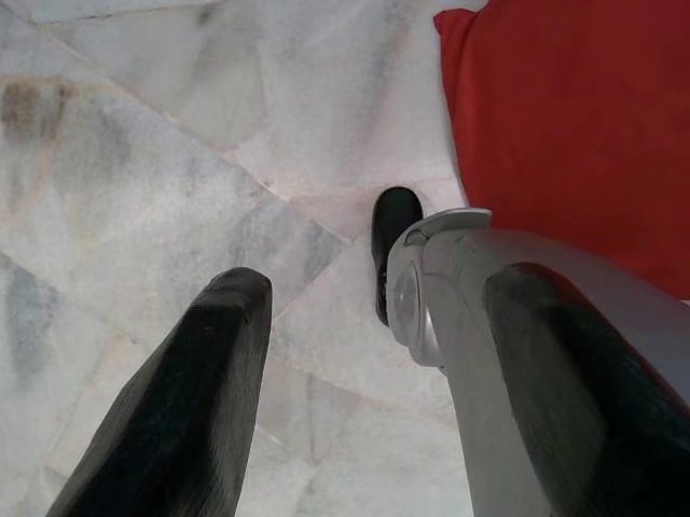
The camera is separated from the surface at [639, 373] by 0.061 meters.
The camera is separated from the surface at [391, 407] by 0.633 meters.
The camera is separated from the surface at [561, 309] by 0.075 meters.
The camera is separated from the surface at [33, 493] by 0.704 meters.
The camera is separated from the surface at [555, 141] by 0.419 meters.
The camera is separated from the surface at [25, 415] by 0.688 meters.
